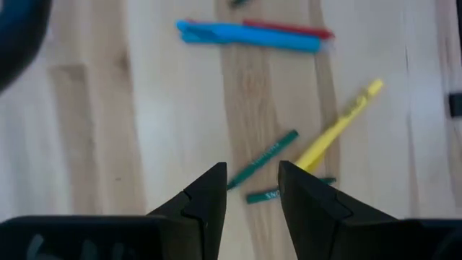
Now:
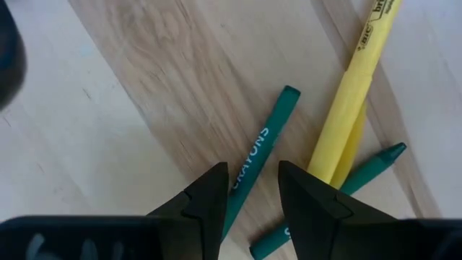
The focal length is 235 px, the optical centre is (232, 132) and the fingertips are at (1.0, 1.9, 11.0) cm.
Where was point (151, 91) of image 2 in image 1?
[237, 111]
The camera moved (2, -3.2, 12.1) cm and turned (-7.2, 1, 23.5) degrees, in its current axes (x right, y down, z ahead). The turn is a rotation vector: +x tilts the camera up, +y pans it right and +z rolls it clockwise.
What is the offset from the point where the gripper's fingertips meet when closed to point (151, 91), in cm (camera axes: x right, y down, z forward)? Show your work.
In image 1: (237, 111)
Lens distortion: small
Corrected for the turn = (237, 111) rotated by (7.2, -1, -23.5) degrees = (218, 82)
Disparity in x = 218 - 151 = 67 px
Pixels from centre = 218 - 232 = -14 px
Depth = (focal length * move right - pixels from centre * move ahead) / disparity = (235 * 2 - (-14) * 12.1) / 67 = (470 - (-169.4)) / 67 = 639.4 / 67 = 9.5 cm
Right of the camera = (x - centre x) * depth / focal length = (151 - 232) * 9.5 / 235 = -3.3 cm
Down from the camera = (y - centre y) * depth / focal length = (91 - 132) * 9.5 / 235 = -1.7 cm
Offset = (right, down, depth) - fingertips = (-3.3, -1.7, 9.5) - (1.0, 1.9, 11.0) = (-4.3, -3.6, -1.5) cm
Between the fingers? no
